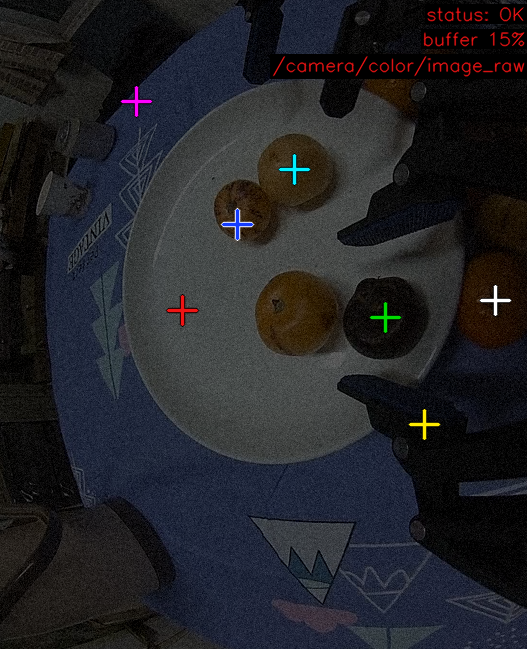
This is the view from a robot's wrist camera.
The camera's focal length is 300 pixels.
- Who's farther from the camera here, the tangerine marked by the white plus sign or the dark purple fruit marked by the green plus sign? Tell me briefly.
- The dark purple fruit, it's more distant.
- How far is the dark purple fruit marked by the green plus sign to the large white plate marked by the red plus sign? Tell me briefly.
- About 16.4 centimeters apart.
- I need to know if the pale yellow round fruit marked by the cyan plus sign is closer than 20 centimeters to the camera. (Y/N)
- Y
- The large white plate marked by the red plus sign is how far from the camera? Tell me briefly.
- 23.6 centimeters, roughly.
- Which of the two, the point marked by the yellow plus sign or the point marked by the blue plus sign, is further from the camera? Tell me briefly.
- The point marked by the blue plus sign is more distant.
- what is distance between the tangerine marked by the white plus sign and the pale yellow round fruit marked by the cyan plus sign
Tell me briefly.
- 12.0 centimeters or so.
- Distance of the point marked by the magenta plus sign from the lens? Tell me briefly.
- Somewhere near 33.5 centimeters.
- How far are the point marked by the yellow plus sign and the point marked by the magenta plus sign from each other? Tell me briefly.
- Around 52.1 centimeters, point to point.
